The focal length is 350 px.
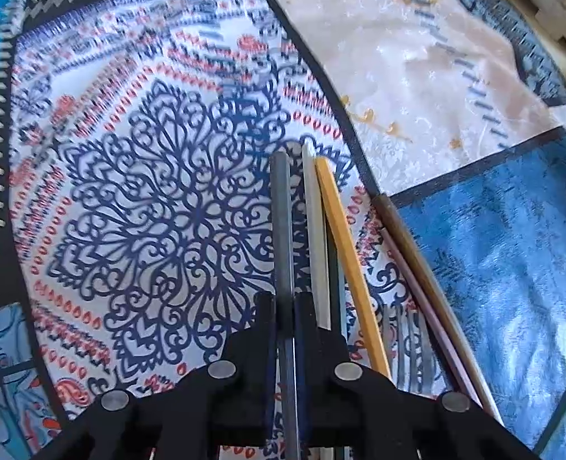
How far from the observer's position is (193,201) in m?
0.144

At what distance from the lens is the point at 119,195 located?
5.53 inches

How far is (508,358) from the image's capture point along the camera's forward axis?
14.6 centimetres

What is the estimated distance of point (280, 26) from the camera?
0.172 m

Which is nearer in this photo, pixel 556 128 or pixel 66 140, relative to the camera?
pixel 66 140

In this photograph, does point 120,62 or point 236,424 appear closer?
point 236,424

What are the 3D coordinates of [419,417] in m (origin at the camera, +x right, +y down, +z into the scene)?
(0.030, 0.041, 0.063)

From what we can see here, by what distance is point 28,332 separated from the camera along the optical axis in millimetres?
120

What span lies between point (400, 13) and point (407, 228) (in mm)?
150

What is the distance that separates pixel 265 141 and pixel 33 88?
5.50 inches

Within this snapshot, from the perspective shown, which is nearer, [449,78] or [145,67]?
[145,67]

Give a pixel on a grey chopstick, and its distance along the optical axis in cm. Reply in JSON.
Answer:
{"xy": [281, 213], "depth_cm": 13.9}

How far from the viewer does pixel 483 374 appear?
0.468 ft

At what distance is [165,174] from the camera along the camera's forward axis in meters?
0.145

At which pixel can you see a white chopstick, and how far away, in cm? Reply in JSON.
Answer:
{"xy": [312, 220], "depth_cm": 14.2}

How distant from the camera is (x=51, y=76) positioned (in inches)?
5.84

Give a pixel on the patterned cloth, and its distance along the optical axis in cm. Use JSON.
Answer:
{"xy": [151, 203], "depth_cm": 14.1}

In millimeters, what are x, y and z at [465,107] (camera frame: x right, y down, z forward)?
(109, -72, 177)

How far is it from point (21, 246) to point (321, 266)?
0.453ft

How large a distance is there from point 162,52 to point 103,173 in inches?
2.84
